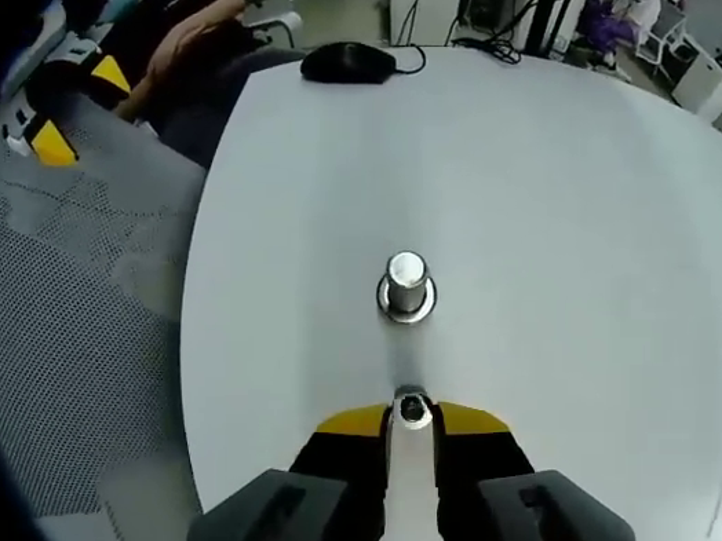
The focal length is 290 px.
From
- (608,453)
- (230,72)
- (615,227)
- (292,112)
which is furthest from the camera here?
(230,72)

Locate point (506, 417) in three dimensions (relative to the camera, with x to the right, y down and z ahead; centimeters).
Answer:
(9.2, 9.7, 15.4)

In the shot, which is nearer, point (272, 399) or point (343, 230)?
point (272, 399)

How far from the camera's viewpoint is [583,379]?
15.1 cm

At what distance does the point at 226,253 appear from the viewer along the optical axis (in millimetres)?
222

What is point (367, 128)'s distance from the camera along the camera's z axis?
0.805 feet

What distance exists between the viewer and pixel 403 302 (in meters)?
0.150

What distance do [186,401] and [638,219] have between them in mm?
438

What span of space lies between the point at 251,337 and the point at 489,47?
17.01 inches

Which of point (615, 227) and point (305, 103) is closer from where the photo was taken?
point (615, 227)

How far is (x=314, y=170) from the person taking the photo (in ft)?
0.776

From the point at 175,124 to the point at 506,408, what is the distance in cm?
89.1

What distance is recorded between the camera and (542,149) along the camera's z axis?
8.52 inches

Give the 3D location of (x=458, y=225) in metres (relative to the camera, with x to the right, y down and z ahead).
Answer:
(0.070, -0.034, 0.202)

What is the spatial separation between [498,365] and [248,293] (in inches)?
7.23

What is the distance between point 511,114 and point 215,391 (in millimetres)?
364

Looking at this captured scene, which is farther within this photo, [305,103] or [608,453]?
[305,103]

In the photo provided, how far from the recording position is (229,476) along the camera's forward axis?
0.164 meters

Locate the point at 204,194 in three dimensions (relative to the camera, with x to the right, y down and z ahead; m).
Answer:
(-0.156, -0.073, 0.249)

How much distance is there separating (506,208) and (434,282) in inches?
3.37

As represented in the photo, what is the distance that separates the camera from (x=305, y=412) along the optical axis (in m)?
0.175

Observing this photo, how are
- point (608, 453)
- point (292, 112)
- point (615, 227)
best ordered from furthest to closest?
1. point (292, 112)
2. point (615, 227)
3. point (608, 453)

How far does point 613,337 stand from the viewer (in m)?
0.155
